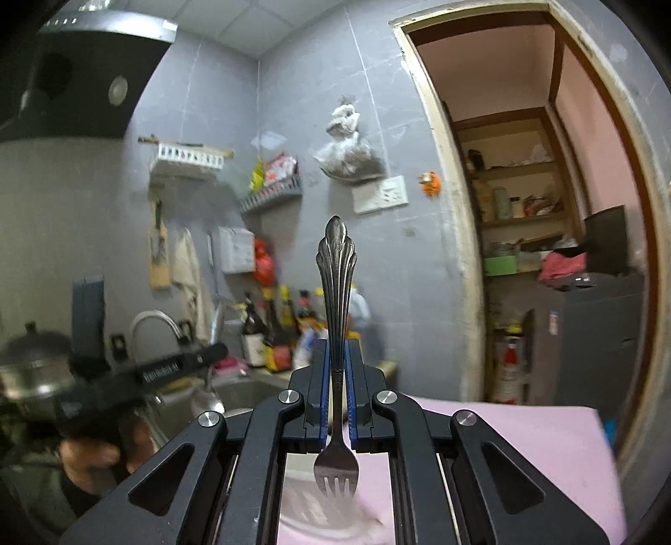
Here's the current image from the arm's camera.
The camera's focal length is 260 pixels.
I'd like the distance from the camera to the fork seen at (336, 294). 0.114 meters.
What's the camera's distance to the surface at (508, 372)? 1.251 meters.
How much distance lies between the surface at (431, 179) and the surface at (514, 96), point to point? 1.711 meters.
What's the camera's distance to the surface at (364, 298)? 0.803 meters.
distance from camera to the surface at (235, 387)? 0.730 meters.
Compute the norm of the vector from the fork seen at (336, 294) to the surface at (222, 87). 1.293 meters.
